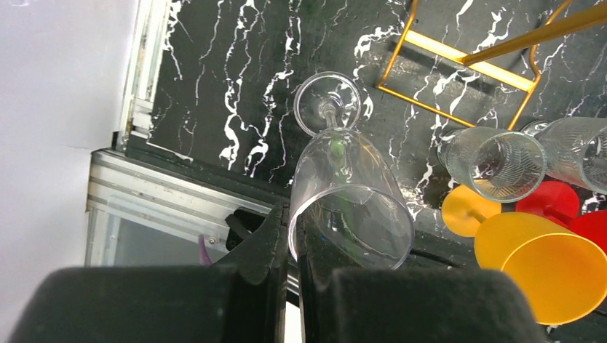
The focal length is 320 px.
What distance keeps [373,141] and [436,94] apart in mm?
95

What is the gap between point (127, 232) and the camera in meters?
0.479

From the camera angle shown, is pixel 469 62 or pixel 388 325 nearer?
pixel 388 325

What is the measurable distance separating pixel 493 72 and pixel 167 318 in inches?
15.28

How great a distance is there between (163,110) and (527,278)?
0.465 m

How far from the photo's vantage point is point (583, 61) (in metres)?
0.366

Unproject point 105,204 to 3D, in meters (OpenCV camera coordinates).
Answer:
(-0.303, 0.051, 0.472)

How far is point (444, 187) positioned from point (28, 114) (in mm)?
493

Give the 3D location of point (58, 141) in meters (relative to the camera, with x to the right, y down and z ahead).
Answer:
(-0.302, -0.037, 0.377)

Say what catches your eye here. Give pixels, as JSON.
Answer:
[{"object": "clear wine glass", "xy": [347, 192]}]

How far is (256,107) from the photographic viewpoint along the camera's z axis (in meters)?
0.414

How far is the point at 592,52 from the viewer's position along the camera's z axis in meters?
0.363

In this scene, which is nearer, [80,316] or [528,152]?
[80,316]

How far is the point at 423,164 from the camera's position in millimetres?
410

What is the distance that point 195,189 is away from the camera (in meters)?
0.452

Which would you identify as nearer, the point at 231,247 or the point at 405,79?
the point at 405,79

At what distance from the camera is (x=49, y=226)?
0.403m

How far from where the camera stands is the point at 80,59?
37.1 centimetres
